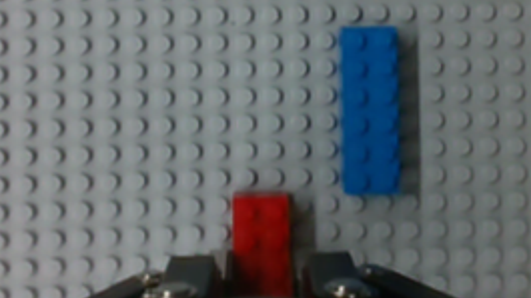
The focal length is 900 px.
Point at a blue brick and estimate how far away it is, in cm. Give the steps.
Position in the image: (373, 109)
Endpoints: (370, 26), (373, 194)
Size in the image = √((373 - 370)² + (194 - 26)²) = 168 px
True size ≈ 4.7 cm
Depth = focal length · true size / size in the image = 900 · 4.7 / 168 = 25.2 cm
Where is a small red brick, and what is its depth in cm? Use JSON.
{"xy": [259, 235], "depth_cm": 25.4}
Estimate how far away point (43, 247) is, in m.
0.26
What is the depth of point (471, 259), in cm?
26.3
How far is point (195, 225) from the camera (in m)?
0.26
